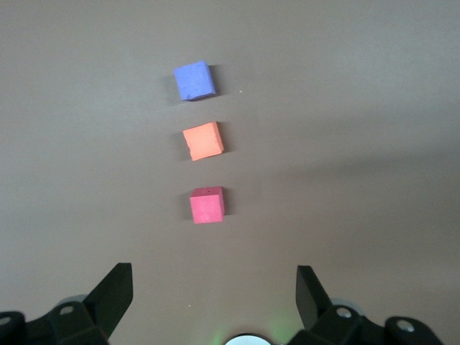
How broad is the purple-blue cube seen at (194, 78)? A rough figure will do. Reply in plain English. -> About 6 centimeters across.
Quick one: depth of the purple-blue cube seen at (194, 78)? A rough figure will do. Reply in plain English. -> I'd estimate 52 centimeters.
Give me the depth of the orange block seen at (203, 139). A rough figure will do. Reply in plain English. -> Depth: 55 centimeters.
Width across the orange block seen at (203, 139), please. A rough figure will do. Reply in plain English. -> Maybe 7 centimeters.
